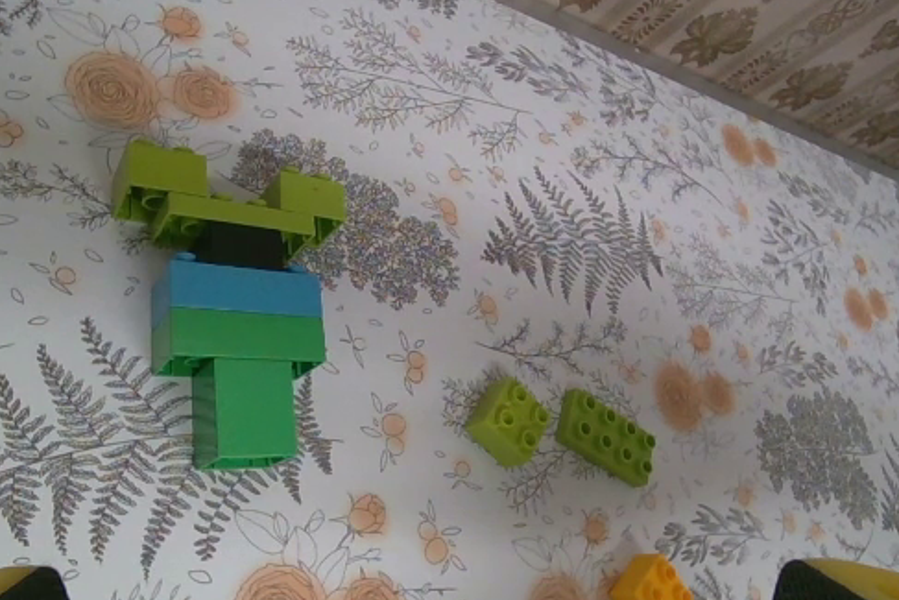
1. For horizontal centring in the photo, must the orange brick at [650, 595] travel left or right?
left
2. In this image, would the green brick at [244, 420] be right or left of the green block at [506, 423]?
left
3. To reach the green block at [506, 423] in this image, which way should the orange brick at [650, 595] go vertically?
up
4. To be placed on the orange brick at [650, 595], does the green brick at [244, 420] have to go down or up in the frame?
down
